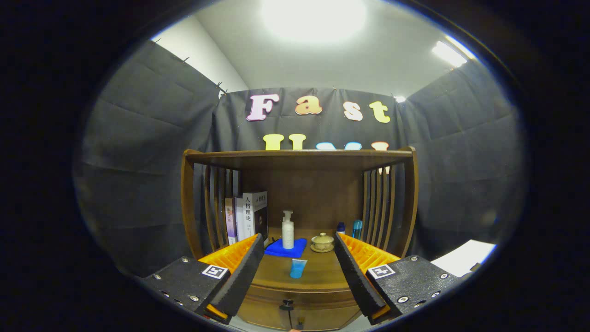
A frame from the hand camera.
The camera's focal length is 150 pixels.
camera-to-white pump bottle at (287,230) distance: 51 centimetres
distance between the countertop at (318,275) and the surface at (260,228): 29 centimetres
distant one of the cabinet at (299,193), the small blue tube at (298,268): The cabinet
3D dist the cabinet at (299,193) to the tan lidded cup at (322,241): 25 centimetres
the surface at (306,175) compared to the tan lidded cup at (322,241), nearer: The tan lidded cup at (322,241)
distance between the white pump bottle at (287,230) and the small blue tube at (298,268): 18 centimetres
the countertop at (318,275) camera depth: 34 centimetres
